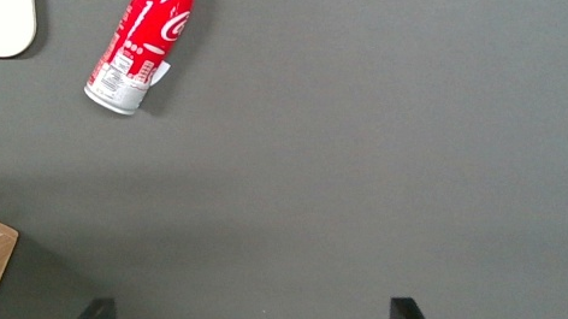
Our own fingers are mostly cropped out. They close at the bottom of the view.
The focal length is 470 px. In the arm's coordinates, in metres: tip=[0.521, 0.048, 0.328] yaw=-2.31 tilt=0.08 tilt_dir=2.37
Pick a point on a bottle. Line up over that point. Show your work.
Bottle: pixel (155, 17)
Going straight down, the gripper lands at: (270, 133)
Error right in the picture ≈ -0.097 m
Error up in the picture ≈ 0.116 m
Picture right, in the arm's axes = (cos(yaw), sin(yaw)) = (cos(-2.31), sin(-2.31)) = (-0.674, -0.739)
Picture up, in the arm's axes = (-sin(yaw), cos(yaw)) = (0.739, -0.674)
Move = error right × picture right + error up × picture up = -0.097 × (-0.674, -0.739) + 0.116 × (0.739, -0.674) = (0.151, -0.007) m
Target = tip + move = (0.521, 0.048) + (0.151, -0.007) = (0.672, 0.041) m
Distance to move = √(0.151² + (-0.007)²) = 0.151 m
Lined up to begin with (within 0.02 m)? 0.151 ≥ 0.02, so no
